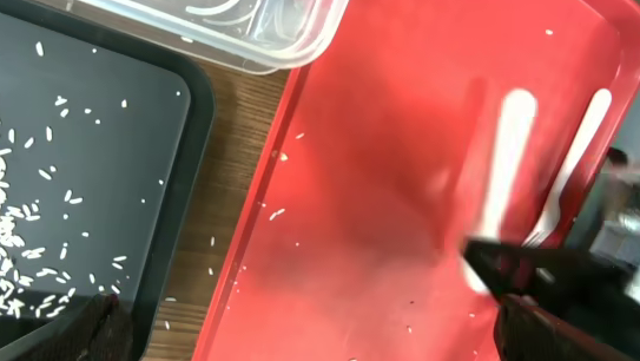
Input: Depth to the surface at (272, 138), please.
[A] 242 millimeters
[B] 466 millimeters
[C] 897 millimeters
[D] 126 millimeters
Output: A
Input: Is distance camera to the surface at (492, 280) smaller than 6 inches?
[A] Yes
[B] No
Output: B
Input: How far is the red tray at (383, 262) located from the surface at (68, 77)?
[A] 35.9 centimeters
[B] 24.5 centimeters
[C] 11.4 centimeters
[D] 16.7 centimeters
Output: B
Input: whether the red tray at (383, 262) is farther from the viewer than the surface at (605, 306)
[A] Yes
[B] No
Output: A
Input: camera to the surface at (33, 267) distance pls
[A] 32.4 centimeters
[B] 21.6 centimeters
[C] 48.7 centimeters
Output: B
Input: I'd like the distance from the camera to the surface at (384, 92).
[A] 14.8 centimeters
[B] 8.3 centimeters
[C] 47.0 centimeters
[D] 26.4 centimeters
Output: D
